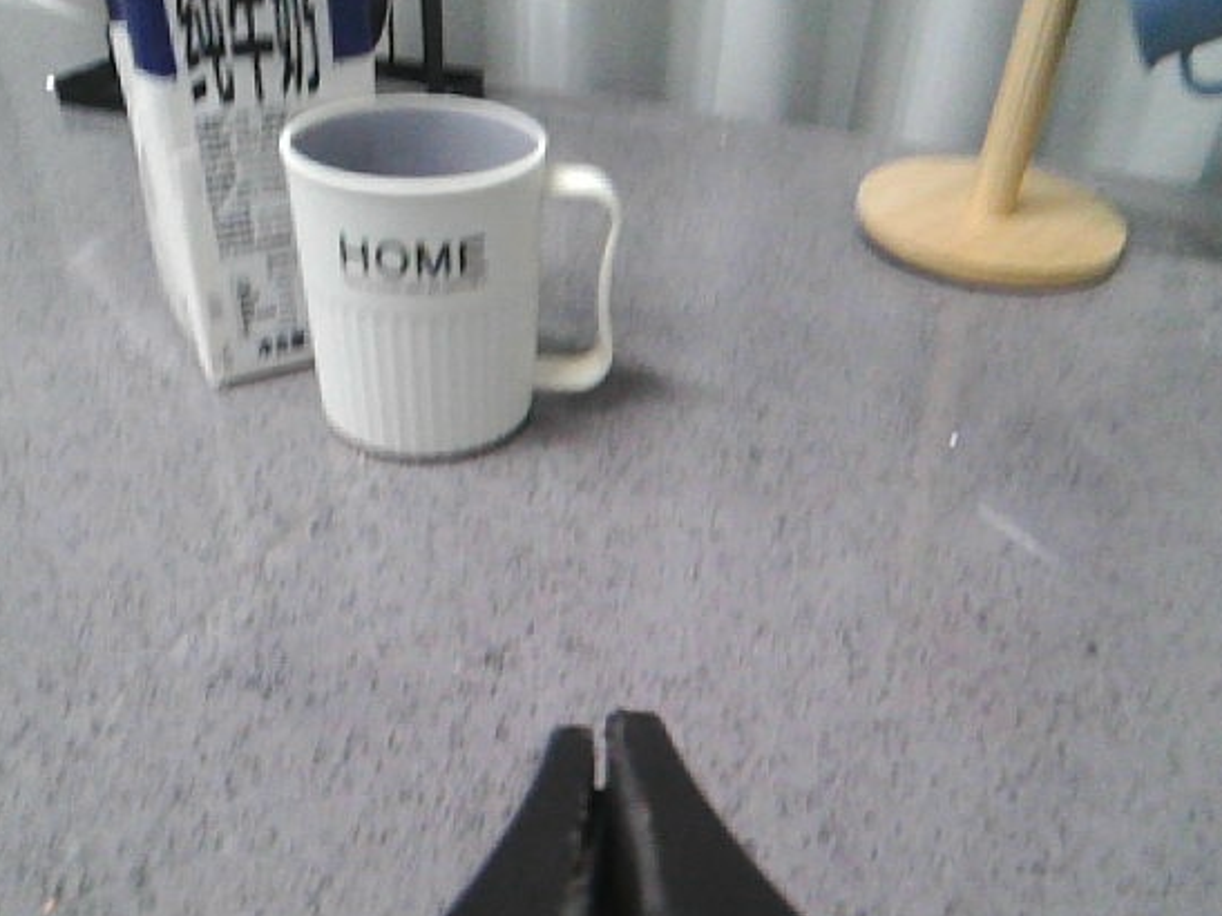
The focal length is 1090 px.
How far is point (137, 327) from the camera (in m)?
0.445
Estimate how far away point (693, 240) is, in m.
0.528
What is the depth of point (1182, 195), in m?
0.588
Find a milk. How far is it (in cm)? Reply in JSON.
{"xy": [240, 179], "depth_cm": 35.8}
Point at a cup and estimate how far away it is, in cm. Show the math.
Position in the image: (427, 284)
Opposite edges: (434, 95), (492, 443)
Size in the image = sqrt((492 - 434)**2 + (443 - 95)**2) = 353 px
Real size ~ 11.2 cm
Depth = focal length * real size / size in the image = 1090 * 11.2 / 353 = 34.6 cm
